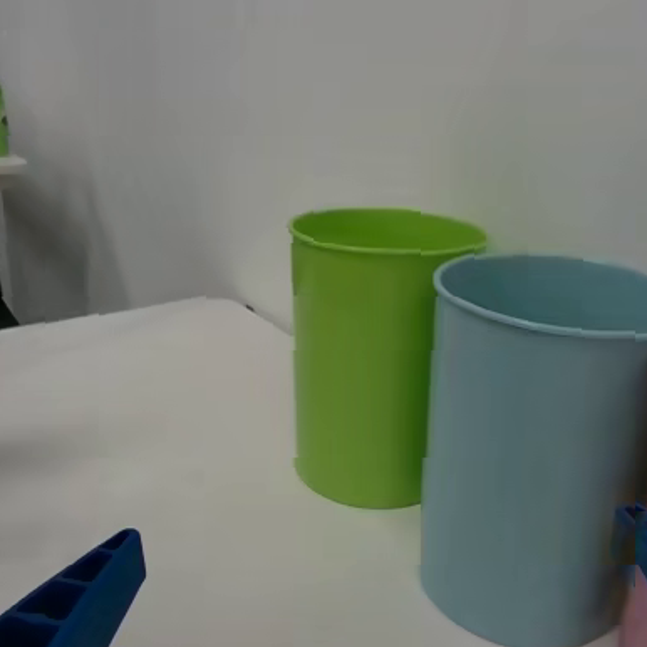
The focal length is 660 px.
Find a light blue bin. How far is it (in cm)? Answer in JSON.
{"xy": [540, 404], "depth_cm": 35.5}
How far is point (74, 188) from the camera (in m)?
1.598
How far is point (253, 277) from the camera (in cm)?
95.2
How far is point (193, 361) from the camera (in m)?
0.801
